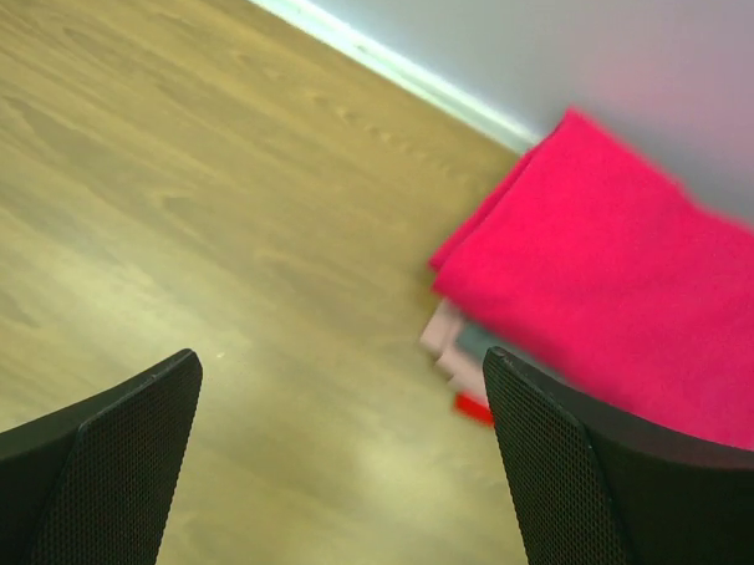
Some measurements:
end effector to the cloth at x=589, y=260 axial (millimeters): 179
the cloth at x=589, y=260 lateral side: right
